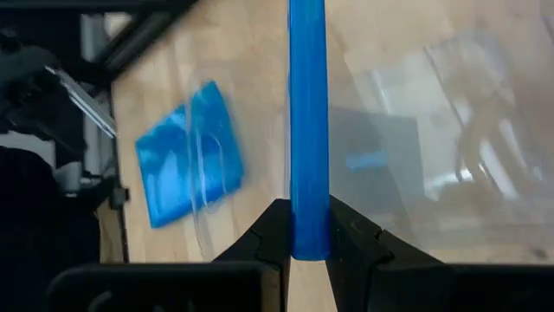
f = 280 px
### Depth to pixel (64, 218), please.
863 mm

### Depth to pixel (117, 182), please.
494 mm

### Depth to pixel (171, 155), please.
389 mm

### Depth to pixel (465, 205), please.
229 mm

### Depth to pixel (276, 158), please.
328 mm

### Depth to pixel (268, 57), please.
349 mm

